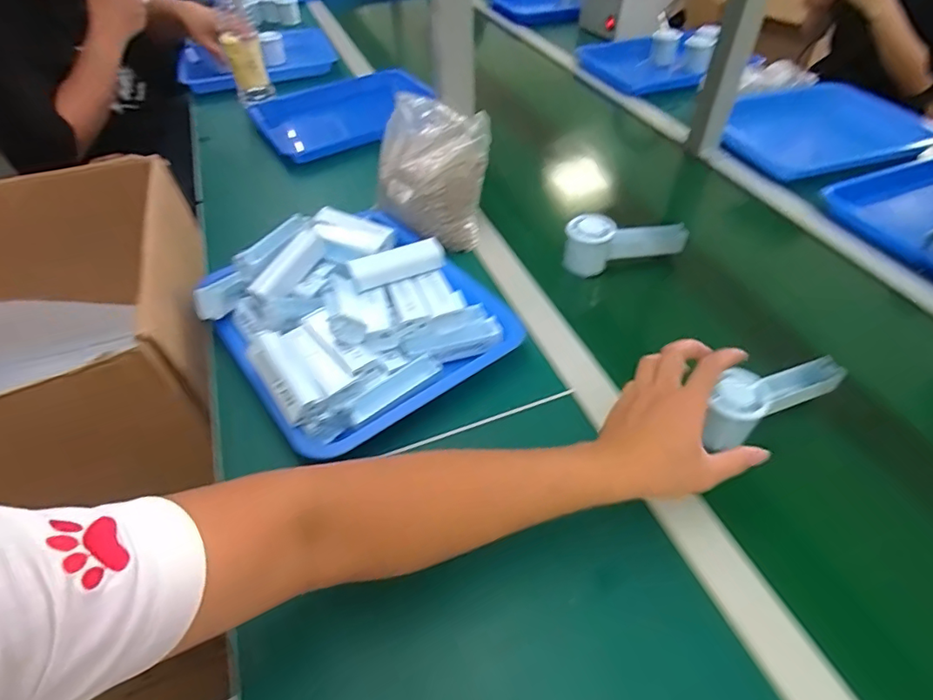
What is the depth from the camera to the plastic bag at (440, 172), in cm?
70.0
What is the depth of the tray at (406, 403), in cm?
58.4
